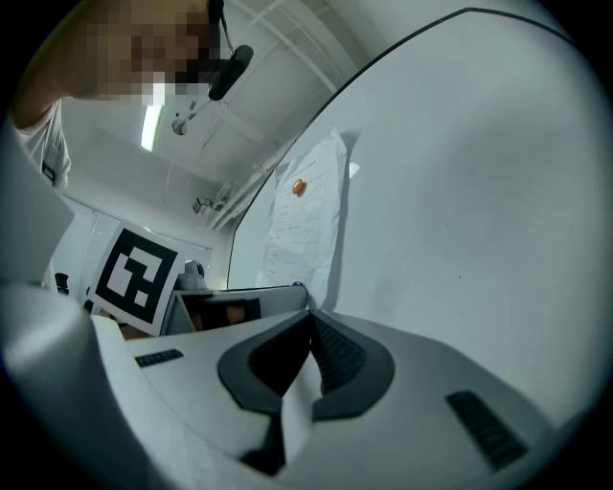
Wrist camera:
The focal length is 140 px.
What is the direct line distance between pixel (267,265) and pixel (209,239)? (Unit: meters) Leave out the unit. 3.135
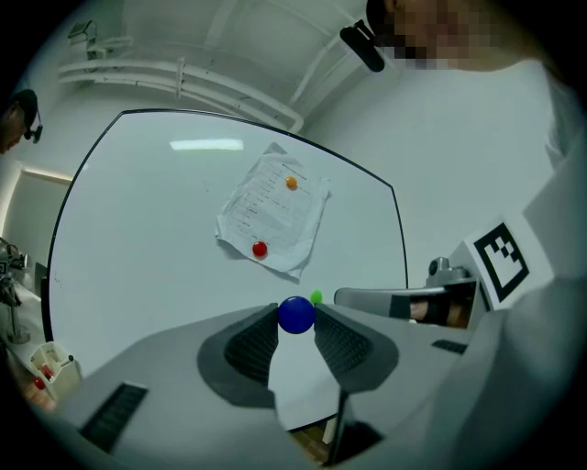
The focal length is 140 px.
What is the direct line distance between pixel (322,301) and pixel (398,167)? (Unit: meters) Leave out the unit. 1.043
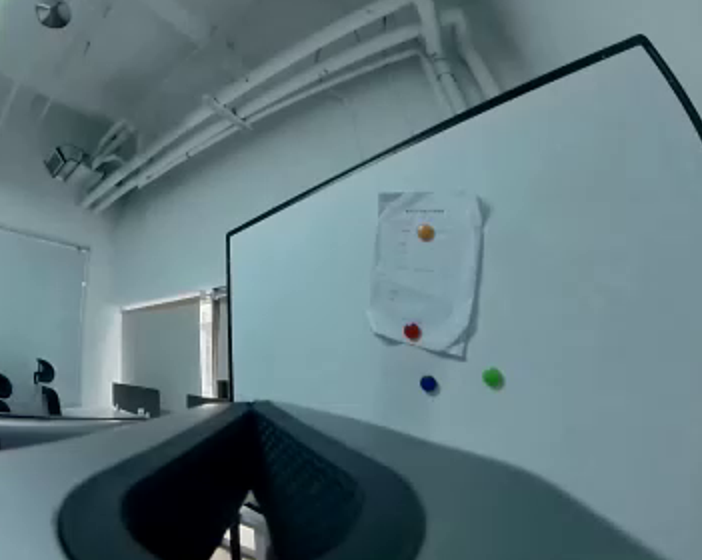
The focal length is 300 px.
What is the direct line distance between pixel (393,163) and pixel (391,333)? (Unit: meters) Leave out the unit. 0.357
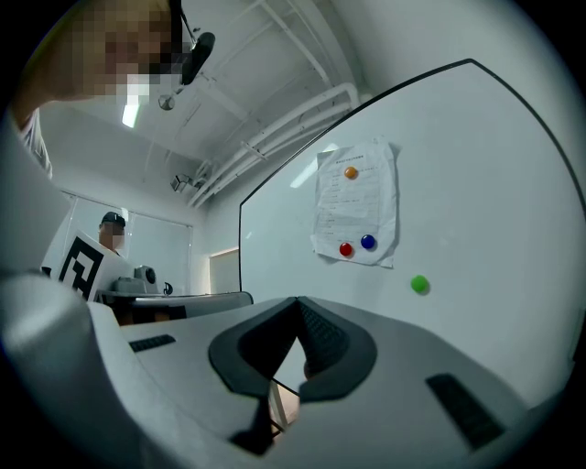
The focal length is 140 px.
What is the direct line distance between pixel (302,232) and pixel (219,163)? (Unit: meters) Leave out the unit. 2.499
